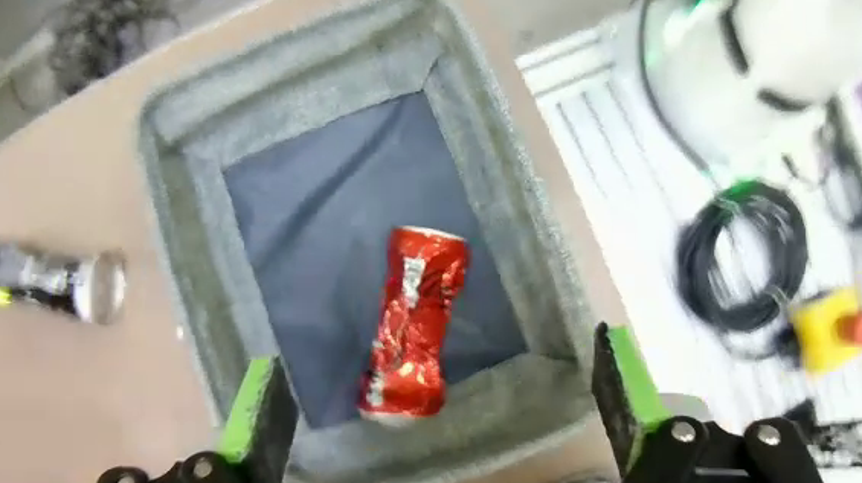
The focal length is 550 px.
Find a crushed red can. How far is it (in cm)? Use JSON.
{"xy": [403, 384], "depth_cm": 32.7}
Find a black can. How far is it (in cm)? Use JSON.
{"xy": [84, 288], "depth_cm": 33.7}
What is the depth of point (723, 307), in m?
0.497
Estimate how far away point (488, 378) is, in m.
0.363
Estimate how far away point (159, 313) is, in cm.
38.6
